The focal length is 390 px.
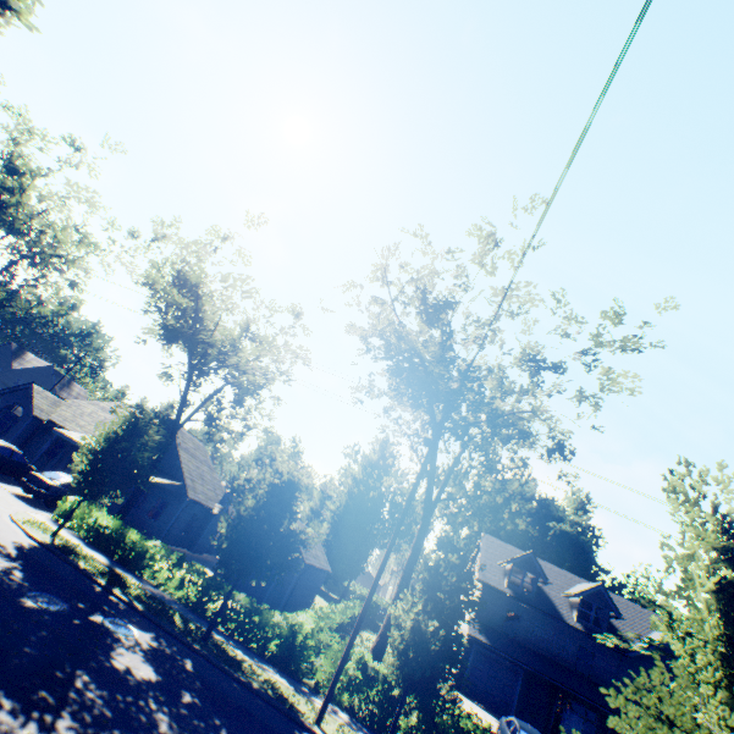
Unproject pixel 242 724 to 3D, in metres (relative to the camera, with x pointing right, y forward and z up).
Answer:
(-3.21, 10.13, -9.23)

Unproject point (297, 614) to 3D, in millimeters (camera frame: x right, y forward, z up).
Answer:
(-3300, 18679, -11806)

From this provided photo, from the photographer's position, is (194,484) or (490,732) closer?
(490,732)

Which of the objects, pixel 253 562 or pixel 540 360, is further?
pixel 540 360

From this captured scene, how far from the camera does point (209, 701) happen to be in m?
10.4

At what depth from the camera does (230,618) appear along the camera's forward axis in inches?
646

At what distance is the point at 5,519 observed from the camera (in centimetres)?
1567

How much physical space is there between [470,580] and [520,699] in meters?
18.9

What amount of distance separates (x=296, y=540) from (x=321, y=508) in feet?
187

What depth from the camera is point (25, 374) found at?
7772 cm

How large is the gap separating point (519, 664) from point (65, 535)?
2863 centimetres

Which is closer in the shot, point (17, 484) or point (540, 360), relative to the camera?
point (540, 360)

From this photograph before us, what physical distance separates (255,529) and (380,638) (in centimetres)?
950

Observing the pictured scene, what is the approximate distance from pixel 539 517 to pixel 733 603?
67.9 metres

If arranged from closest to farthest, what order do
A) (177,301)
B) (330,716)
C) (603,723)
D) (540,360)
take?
(330,716) < (540,360) < (177,301) < (603,723)

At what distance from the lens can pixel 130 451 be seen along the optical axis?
1730cm

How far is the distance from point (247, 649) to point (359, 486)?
136 feet

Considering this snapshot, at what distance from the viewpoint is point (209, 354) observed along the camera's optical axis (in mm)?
21920

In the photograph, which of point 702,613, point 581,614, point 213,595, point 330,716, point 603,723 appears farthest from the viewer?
point 581,614

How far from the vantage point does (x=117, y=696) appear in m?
8.55

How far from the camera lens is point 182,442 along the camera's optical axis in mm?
32020

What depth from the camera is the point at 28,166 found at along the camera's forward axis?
28293mm

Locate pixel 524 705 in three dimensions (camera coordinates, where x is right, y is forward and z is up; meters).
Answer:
(10.37, 25.61, -22.20)
